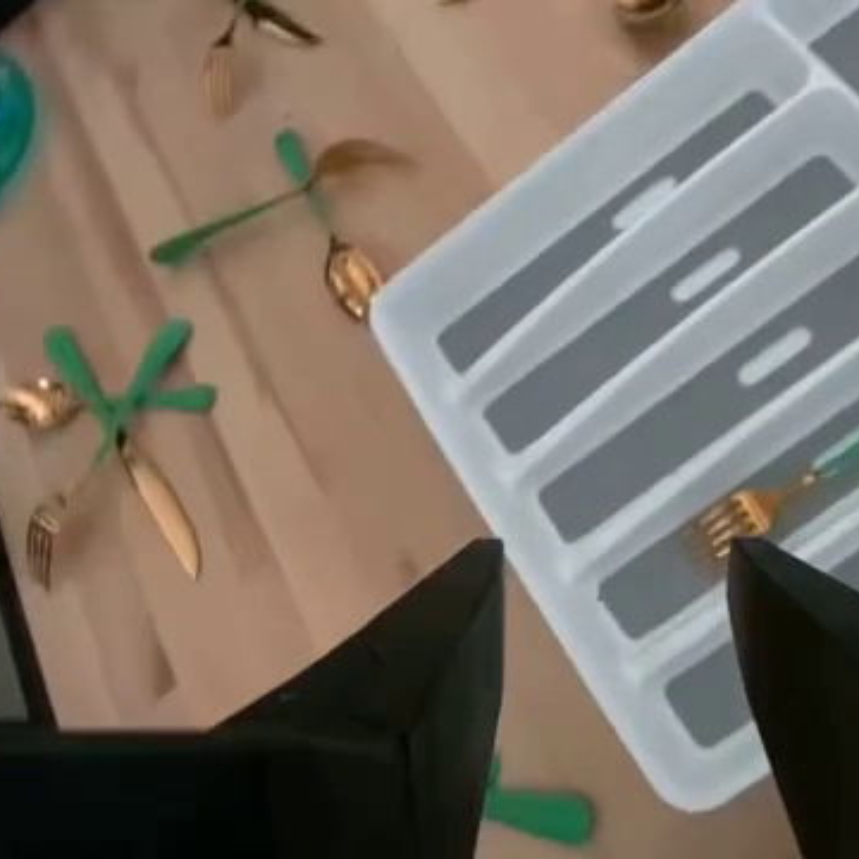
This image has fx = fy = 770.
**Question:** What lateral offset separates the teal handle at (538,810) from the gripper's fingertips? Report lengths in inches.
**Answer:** 0.5 left

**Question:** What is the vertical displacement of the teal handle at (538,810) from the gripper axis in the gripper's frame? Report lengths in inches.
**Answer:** 10.0 down

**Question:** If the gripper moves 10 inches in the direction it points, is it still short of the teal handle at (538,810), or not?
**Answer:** nope

